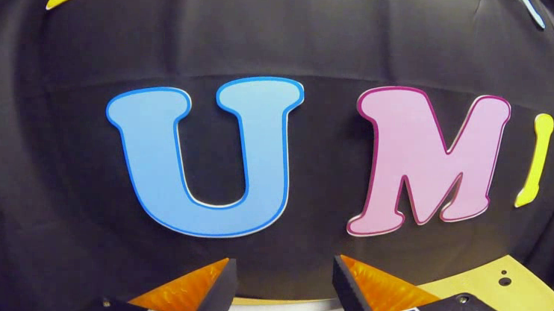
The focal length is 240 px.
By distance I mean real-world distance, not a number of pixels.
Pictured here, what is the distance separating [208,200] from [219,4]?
38.6 cm

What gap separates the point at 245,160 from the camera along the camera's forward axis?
381mm

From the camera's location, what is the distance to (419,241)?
42.2cm

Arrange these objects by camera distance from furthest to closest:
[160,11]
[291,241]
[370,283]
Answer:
[291,241]
[160,11]
[370,283]

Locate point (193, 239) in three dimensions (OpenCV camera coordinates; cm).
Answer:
(-16.8, 19.4, 43.5)

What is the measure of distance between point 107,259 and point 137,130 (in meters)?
0.439

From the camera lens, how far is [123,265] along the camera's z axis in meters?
0.467

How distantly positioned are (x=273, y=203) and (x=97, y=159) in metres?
0.360

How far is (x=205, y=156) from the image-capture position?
380mm

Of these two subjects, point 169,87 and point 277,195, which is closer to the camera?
point 169,87

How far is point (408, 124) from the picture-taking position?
0.357m

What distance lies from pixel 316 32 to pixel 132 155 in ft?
1.286

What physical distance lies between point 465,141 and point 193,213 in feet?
1.759

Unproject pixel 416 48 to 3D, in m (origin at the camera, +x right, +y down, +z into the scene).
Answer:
(0.245, -0.211, 0.327)

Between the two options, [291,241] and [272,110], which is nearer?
[272,110]

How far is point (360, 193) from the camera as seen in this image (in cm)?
39.6

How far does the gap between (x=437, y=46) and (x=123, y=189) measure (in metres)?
0.673

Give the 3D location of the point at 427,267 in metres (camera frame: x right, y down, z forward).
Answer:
(0.376, 0.324, 0.453)

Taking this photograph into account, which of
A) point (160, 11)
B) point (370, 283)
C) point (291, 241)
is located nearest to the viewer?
point (370, 283)

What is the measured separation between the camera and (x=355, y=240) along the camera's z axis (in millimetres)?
425

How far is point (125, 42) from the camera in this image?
317mm

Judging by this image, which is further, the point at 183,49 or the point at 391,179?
the point at 391,179

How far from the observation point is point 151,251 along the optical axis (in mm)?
450
